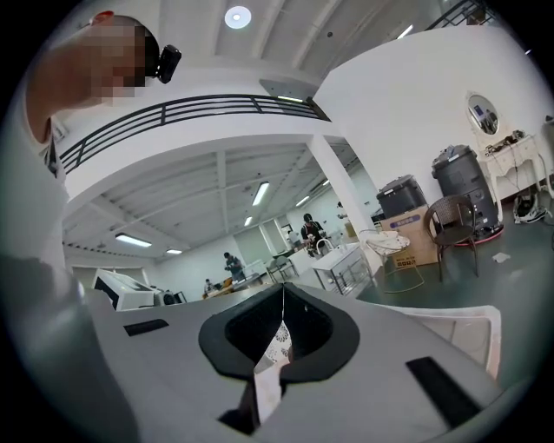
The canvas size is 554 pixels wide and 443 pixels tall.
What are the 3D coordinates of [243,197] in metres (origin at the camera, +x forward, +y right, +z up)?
(3.474, -0.907, 0.646)

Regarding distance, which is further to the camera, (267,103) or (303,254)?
(303,254)

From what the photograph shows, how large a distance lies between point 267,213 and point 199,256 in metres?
3.030

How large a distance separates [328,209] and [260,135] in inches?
178.20

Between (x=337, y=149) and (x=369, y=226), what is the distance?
2.487 metres

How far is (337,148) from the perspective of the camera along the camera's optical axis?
118.15 inches

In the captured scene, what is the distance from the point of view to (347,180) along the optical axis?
170.1 cm

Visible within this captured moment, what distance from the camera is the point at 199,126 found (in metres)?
1.138

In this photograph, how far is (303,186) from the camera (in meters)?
4.465

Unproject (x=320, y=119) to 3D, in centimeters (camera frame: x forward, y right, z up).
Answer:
(237.0, 95.1, 225.1)

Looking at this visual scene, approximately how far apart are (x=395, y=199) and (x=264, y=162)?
221.3 cm

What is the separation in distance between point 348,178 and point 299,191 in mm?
2785

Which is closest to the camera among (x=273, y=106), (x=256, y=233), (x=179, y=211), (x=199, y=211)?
(x=273, y=106)

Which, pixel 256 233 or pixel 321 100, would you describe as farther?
pixel 256 233

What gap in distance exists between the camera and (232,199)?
3239mm

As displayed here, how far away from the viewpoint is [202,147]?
45.61 inches

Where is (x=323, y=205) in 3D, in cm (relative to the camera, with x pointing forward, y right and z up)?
(521.0, 191.8, 66.4)

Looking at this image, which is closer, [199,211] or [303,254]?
[199,211]

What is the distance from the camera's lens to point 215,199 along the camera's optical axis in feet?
9.223

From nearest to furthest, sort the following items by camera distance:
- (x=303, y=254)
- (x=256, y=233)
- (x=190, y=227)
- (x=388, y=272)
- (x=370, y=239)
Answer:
(x=370, y=239) → (x=388, y=272) → (x=190, y=227) → (x=303, y=254) → (x=256, y=233)

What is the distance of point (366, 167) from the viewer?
2.006 m

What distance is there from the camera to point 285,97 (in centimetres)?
210.0

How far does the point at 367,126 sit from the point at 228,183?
2816mm
